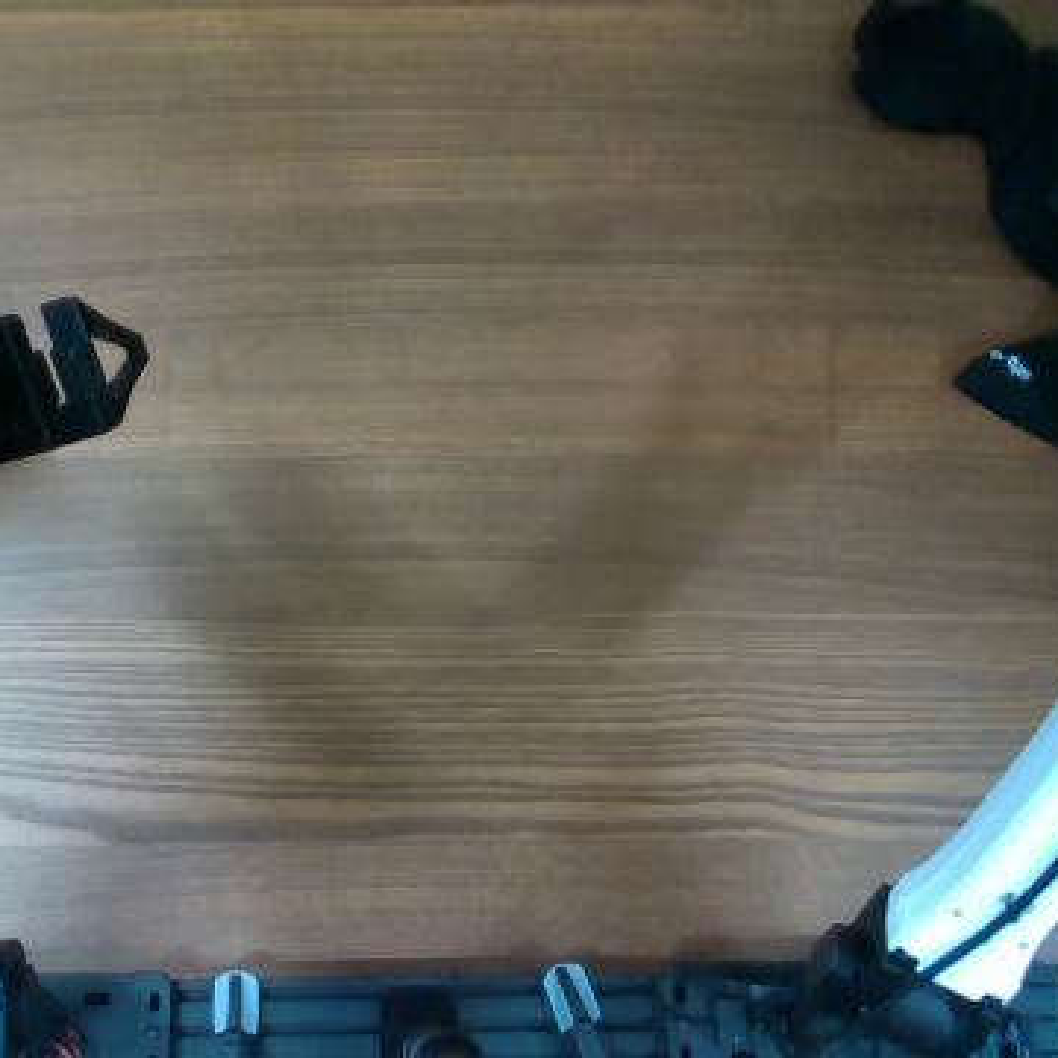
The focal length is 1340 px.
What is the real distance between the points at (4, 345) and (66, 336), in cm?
3.1
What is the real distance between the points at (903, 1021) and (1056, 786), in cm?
16.4
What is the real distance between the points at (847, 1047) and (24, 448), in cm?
54.6
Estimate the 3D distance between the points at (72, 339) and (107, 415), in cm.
4.0
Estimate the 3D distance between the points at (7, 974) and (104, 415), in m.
0.295
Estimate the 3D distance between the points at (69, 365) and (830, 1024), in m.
0.542
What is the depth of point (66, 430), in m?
0.649
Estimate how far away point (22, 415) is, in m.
0.634
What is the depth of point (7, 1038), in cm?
68.5
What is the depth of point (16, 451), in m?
0.642
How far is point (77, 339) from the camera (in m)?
0.640
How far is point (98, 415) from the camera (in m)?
0.641
